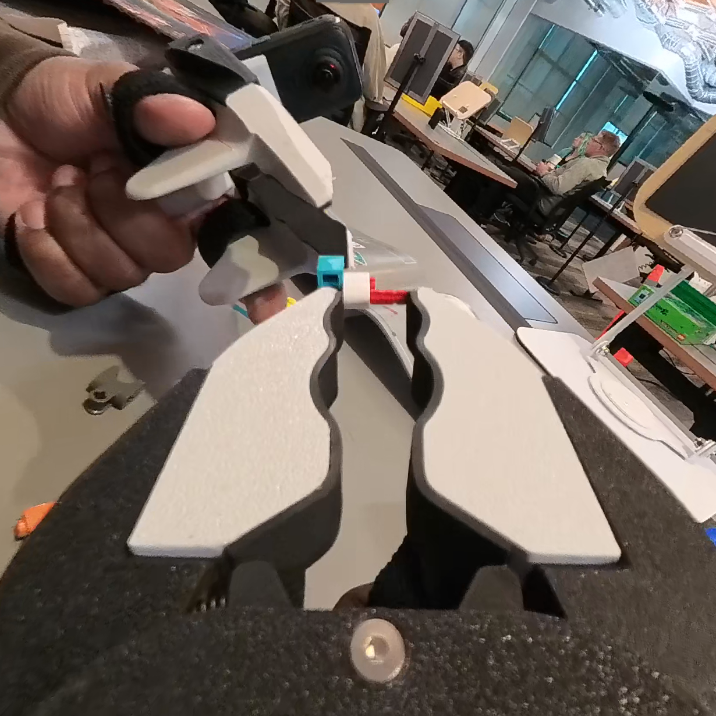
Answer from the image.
So how much further back is the spot at (699, 290) than the spot at (272, 676), then? Reply in plain English.
=> Around 67.8 inches deeper.
Give the depth of the spot at (696, 159) relative to the camera. Reply in plain English.
=> Somewhere near 18.1 inches.
Checking: how far is the spot at (12, 484) from my camera right now? Reply in plain English.
=> Its depth is about 6.5 inches.
How far into the scene is the spot at (452, 139), counting from the camera? Reply in plain English.
=> Its depth is about 111.3 inches.
From where this photo was taken, how far away is the spot at (449, 119)? Reply in plain English.
=> 120.3 inches, roughly.
